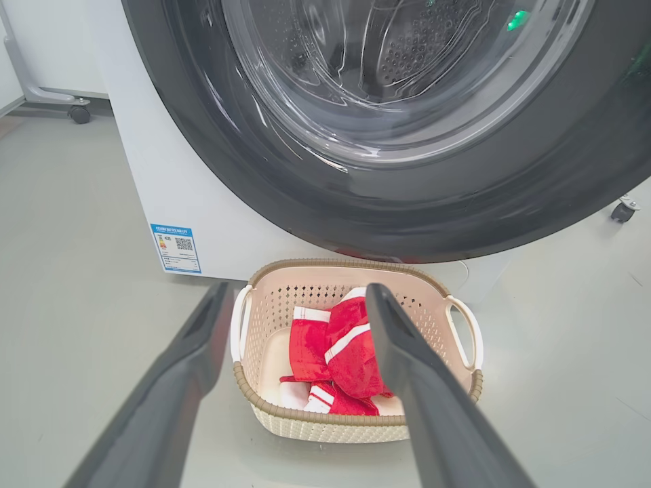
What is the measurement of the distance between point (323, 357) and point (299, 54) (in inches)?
14.04

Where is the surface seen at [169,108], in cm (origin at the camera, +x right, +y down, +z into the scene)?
(-16.5, -14.4, 33.7)

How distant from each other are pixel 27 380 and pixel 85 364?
0.248ft

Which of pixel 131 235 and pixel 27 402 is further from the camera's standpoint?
pixel 131 235

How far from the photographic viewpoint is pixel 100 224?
65.9 cm

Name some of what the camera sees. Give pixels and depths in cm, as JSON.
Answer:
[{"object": "washing machine", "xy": [170, 197], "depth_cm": 45.4}]

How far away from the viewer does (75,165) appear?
788mm

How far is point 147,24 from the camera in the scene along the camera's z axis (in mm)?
282

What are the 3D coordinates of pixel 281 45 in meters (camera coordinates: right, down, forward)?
(-0.047, -0.213, 0.348)

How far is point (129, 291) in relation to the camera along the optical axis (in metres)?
0.556

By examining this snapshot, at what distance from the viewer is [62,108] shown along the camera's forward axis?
911mm

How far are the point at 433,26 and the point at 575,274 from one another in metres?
0.668

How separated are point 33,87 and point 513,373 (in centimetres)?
130.1

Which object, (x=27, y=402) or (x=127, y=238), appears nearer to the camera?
(x=27, y=402)

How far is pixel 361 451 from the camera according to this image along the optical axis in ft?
1.408

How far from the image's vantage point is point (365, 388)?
14.81 inches

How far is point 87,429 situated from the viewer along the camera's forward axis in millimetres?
399

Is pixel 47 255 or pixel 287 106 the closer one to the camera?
pixel 287 106
